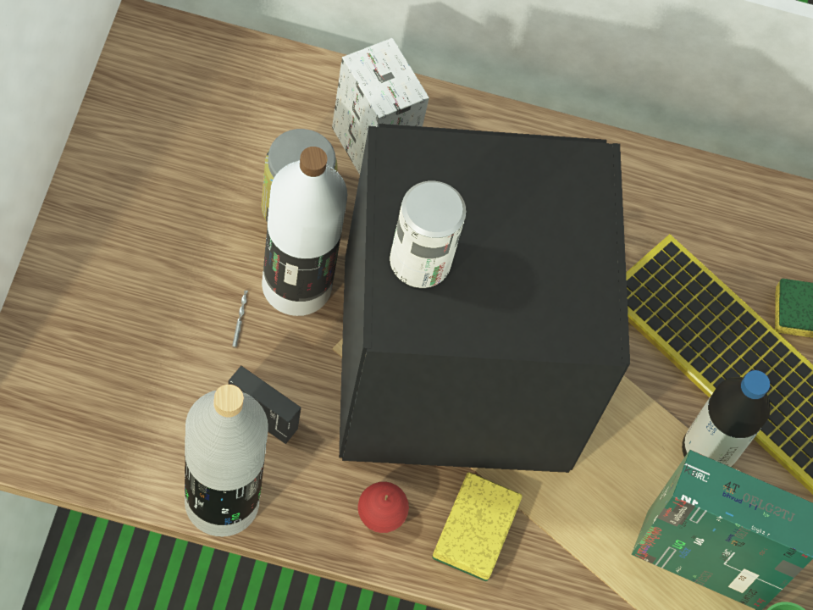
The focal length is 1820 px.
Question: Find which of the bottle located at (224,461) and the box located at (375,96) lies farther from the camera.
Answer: box

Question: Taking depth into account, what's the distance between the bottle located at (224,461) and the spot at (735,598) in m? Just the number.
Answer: 0.66

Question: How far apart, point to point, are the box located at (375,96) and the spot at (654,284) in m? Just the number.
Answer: 0.43

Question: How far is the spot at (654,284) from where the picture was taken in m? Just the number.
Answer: 2.32

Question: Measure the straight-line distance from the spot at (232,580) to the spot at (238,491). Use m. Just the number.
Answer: 1.03

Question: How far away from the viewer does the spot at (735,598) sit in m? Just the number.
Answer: 2.16

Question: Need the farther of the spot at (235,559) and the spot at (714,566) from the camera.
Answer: spot at (235,559)

